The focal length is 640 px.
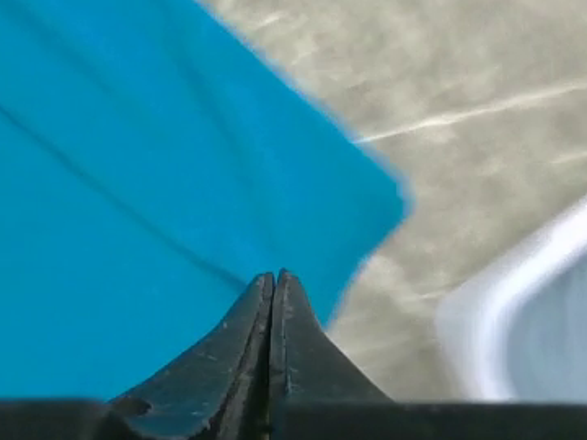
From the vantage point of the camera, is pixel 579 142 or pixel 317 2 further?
pixel 579 142

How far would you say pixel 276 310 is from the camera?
0.120 meters

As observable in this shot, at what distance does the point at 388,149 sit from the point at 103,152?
6.11 inches

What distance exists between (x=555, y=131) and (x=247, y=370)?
0.366m

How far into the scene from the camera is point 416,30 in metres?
0.367

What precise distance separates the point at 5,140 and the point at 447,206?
239 mm

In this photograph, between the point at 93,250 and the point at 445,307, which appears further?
the point at 445,307

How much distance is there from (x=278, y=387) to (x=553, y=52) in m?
0.382

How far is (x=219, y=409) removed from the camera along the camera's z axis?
0.075 metres

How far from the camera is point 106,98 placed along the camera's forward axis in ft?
0.993

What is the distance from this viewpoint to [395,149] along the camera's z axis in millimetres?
363

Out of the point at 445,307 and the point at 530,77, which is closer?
the point at 445,307

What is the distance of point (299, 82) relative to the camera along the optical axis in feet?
1.121

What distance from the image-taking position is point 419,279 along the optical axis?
0.370 meters

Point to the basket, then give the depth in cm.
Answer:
(530, 266), 27.0 cm

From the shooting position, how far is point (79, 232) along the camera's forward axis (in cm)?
30.1

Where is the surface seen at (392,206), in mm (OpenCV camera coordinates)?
(55, -8, 357)

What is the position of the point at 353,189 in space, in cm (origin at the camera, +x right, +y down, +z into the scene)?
(3.2, -1.6, 34.4)
